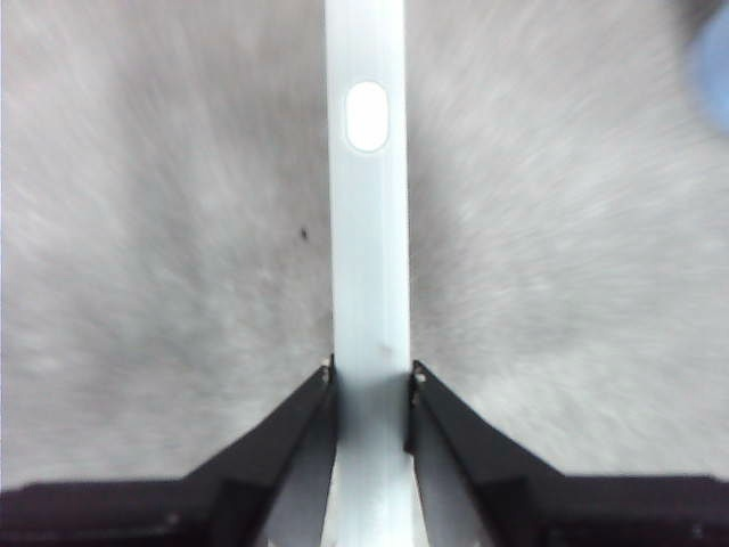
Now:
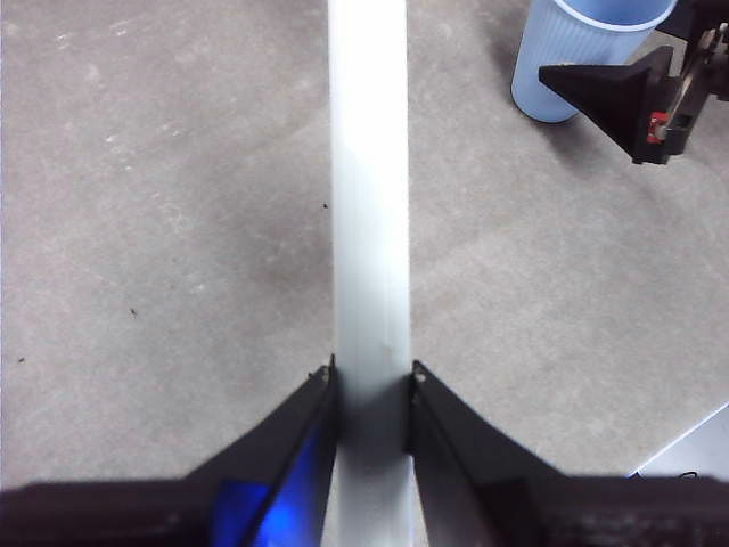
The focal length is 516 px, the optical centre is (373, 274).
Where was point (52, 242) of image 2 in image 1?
out of view
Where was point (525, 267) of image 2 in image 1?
[651, 413]
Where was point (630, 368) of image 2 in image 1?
out of view
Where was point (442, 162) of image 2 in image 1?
[536, 179]
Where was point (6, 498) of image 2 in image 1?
on the gripper
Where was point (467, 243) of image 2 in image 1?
[554, 349]
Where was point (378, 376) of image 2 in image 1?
moved
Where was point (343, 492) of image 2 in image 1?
moved
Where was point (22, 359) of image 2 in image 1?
out of view
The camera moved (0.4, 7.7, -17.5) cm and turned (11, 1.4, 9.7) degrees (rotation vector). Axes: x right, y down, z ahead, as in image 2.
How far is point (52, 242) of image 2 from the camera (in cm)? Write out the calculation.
Same point in image 1: out of view, so can't triangulate
Depth ≈ 35.6 cm
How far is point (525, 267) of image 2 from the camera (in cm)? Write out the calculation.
Same point in image 1: (651, 413)
Lens distortion: small
Corrected for the turn = (651, 413) rotated by (-11, -1.4, -9.7) degrees = (681, 471)
Parallax in y = 471 − 267 = 204 px
Pixels from centre = 471 − 274 = 197 px
Depth = (focal length × move down − pixels from centre × move ahead) ÷ parallax = (516 × 7.7 − 197 × (-17.5)) ÷ 204 = (3973.2 − (-3447.5)) ÷ 204 = 7420.7 ÷ 204 = 36.4 cm
